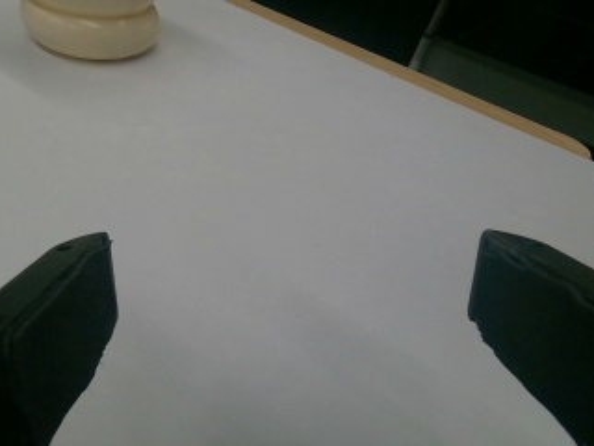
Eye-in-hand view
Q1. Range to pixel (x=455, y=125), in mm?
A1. 368 millimeters, roughly.

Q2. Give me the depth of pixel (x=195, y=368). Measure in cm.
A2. Looks like 15.1 centimeters.

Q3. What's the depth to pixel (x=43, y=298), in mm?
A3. Somewhere near 63 millimeters.

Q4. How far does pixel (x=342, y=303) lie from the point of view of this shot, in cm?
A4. Its depth is about 19.3 centimeters.

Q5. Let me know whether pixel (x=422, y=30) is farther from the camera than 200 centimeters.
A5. No

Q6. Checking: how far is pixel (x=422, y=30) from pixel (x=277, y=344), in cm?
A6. Just about 171.5 centimeters.

